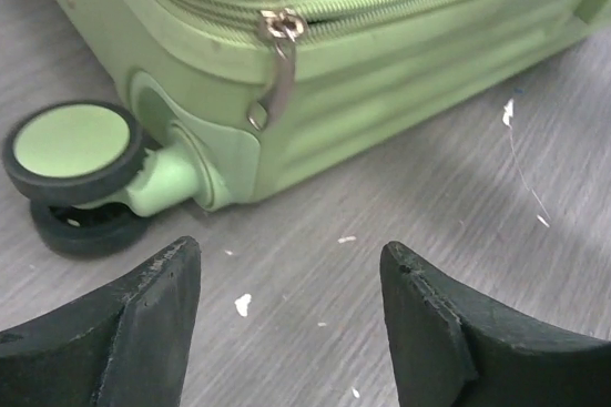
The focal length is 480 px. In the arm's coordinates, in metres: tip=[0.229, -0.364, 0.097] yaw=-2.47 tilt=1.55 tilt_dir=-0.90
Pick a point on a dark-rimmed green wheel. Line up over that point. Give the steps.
Dark-rimmed green wheel: pixel (74, 151)
Where the gripper would land: (261, 347)
Gap right in the picture ≈ -0.085 m
Gap up in the picture ≈ 0.054 m
Picture right, in the arm's axes = (cos(yaw), sin(yaw)) = (cos(-2.47), sin(-2.47)) = (-0.783, -0.622)
Picture up, in the arm's axes = (-sin(yaw), cos(yaw)) = (0.622, -0.783)
Move = gap right × picture right + gap up × picture up = -0.085 × (-0.783, -0.622) + 0.054 × (0.622, -0.783) = (0.100, 0.011) m
Goal = tip + move = (0.229, -0.364) + (0.100, 0.011) = (0.329, -0.353) m
Length of the move = √(0.100² + 0.011²) = 0.101 m
Lined up before moving (within 0.02 m)? 0.101 ≥ 0.02, so no
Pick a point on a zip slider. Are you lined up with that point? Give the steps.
Zip slider: pixel (283, 27)
Where the gripper would land: (261, 347)
Gap right in the picture ≈ -0.010 m (measured parallel to the ground, though from here the point appears right of the landing spot)
Gap up in the picture ≈ 0.047 m
Picture right, in the arm's axes = (cos(yaw), sin(yaw)) = (cos(-2.47), sin(-2.47)) = (-0.783, -0.622)
Picture up, in the arm's axes = (-sin(yaw), cos(yaw)) = (0.622, -0.783)
Move = gap right × picture right + gap up × picture up = -0.010 × (-0.783, -0.622) + 0.047 × (0.622, -0.783) = (0.037, -0.031) m
Goal = tip + move = (0.229, -0.364) + (0.037, -0.031) = (0.266, -0.395) m
Length of the move = √(0.037² + (-0.031)²) = 0.048 m
Lined up (within 0.02 m)? 0.048 ≥ 0.02, so no
